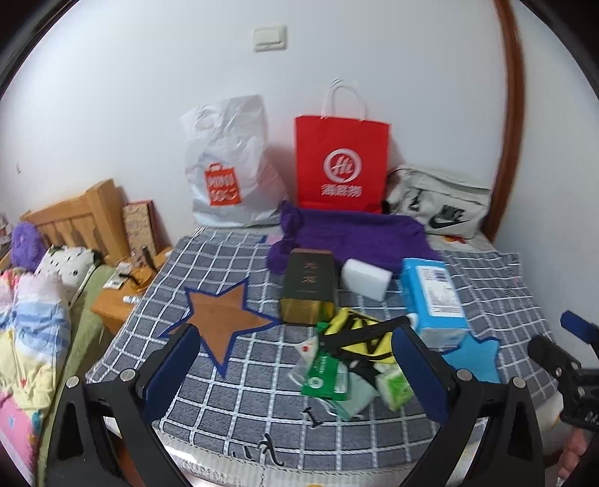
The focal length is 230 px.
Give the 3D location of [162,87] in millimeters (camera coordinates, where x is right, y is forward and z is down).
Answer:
(-423, 479, -549)

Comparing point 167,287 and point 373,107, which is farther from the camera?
point 373,107

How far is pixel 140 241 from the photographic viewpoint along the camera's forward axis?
764 mm

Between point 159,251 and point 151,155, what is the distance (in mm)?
381

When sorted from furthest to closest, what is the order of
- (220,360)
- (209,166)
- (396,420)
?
(209,166) → (220,360) → (396,420)

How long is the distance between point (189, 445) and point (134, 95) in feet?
3.10

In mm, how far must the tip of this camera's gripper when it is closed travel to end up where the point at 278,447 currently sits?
193

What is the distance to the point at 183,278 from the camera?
0.43 metres

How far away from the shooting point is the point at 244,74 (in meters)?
0.47

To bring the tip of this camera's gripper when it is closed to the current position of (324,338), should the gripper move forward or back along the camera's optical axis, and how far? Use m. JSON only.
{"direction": "forward", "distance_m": 0.148}

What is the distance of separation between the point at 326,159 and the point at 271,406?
20.04 inches

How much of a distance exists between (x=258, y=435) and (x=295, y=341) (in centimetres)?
15.1

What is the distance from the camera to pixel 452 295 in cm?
31.2

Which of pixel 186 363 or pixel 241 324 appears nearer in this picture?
pixel 186 363

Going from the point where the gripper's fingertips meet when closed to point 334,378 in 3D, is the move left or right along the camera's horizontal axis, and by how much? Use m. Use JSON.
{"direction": "right", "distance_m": 0.049}

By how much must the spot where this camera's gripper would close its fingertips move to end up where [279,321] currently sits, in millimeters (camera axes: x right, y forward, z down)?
(-25, 221, 62)

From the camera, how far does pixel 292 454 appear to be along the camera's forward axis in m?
0.19

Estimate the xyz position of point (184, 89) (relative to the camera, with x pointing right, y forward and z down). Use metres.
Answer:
(-0.337, 0.494, -0.517)

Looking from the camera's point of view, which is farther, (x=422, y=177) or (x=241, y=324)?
(x=422, y=177)

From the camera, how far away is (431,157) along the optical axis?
57.2cm

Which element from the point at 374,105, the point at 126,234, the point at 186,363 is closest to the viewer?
the point at 186,363

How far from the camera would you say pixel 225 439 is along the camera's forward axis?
200 millimetres

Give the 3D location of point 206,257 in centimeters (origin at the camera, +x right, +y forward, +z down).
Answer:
(-19.7, 48.1, -0.6)

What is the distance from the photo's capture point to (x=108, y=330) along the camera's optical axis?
620mm

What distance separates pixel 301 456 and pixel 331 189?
1.793ft

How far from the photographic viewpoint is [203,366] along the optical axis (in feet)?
0.93

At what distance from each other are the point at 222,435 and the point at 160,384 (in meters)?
0.21
